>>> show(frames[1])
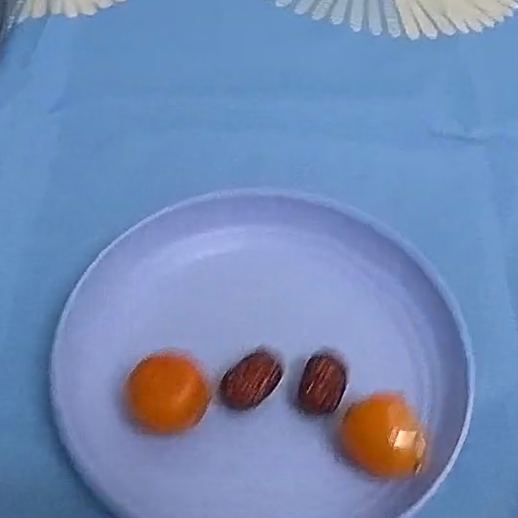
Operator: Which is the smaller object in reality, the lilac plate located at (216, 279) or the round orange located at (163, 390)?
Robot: round orange
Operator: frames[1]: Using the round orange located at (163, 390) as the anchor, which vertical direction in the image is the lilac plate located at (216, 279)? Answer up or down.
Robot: up
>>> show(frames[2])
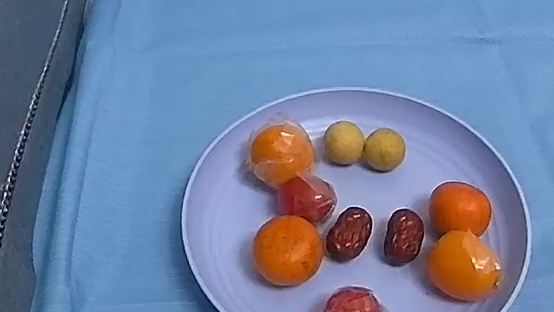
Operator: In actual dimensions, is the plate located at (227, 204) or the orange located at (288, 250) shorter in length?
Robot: orange
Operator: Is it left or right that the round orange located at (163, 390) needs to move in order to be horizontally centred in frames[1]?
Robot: right
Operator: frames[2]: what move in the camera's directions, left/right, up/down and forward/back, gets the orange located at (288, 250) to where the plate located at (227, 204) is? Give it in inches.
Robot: left: 1.1, up: 1.0 and forward: 1.8
